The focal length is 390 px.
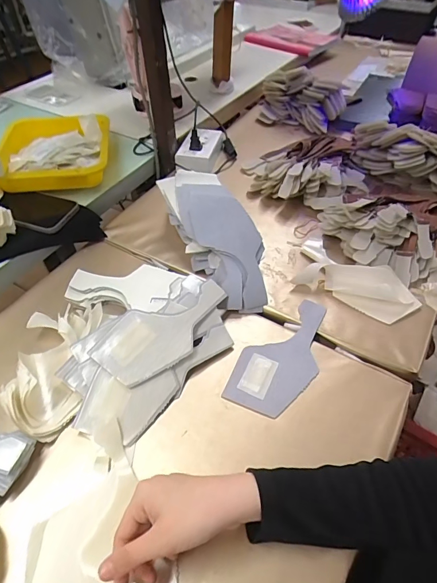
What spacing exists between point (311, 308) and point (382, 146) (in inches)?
14.46

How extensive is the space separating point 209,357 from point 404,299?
0.278 m

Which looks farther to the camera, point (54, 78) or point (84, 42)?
point (54, 78)

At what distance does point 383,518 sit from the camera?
33.2cm

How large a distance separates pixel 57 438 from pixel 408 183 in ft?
2.307

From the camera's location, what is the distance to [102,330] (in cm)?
48.1

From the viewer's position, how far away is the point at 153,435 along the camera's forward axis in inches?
17.15

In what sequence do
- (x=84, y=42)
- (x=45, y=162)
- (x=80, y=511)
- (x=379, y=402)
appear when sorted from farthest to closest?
1. (x=84, y=42)
2. (x=45, y=162)
3. (x=379, y=402)
4. (x=80, y=511)

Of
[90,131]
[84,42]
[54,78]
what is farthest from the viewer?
[54,78]

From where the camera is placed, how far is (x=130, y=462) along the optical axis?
0.411 m

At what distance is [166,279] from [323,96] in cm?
60.3

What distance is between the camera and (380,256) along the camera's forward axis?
22.35 inches

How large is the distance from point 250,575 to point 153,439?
0.160 metres

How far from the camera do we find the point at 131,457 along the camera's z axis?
415 millimetres

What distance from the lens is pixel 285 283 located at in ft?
1.875

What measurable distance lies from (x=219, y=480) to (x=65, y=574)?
159 millimetres

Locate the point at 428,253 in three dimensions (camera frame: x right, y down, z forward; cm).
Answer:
(30.8, -5.6, 57.0)

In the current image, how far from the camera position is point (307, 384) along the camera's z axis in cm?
47.2

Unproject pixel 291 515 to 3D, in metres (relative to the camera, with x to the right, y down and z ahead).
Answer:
(0.062, 0.190, 0.330)

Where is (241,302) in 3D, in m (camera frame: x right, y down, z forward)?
(0.032, 0.015, 0.537)

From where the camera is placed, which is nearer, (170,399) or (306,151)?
(170,399)

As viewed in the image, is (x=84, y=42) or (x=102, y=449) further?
(x=84, y=42)

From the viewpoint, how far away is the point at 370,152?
0.724 metres
